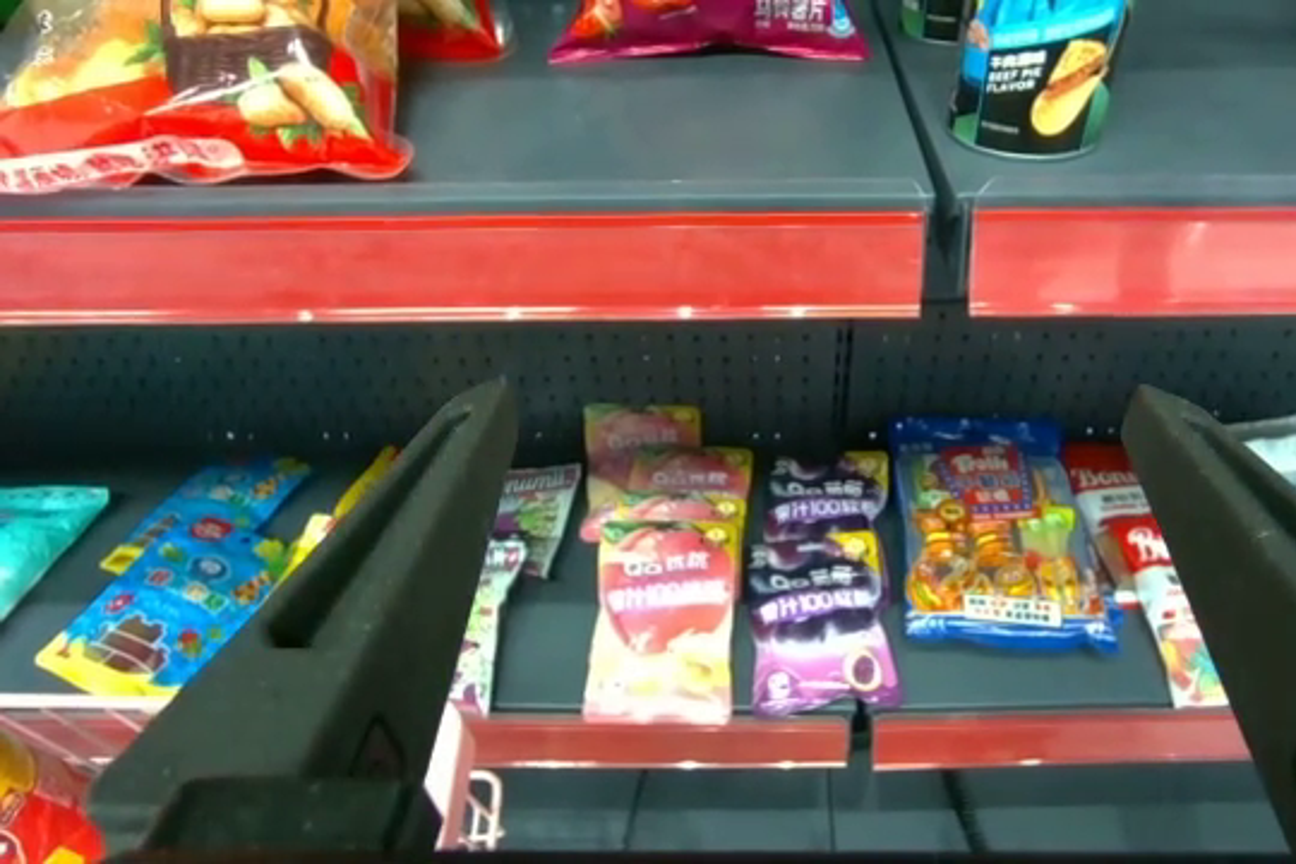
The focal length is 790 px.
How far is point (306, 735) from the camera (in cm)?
6.8
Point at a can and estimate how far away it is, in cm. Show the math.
Location: (1042, 44)
Edge pixels: (962, 57), (1111, 87)
Span in the image = sqrt((1111 - 962)**2 + (87 - 57)**2) = 152 px
Actual span ~ 5.9 cm
Distance from the camera = focal length * actual span / span in the image = 790 * 5.9 / 152 = 30.7 cm
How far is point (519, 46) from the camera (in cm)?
44.0
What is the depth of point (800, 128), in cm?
34.0
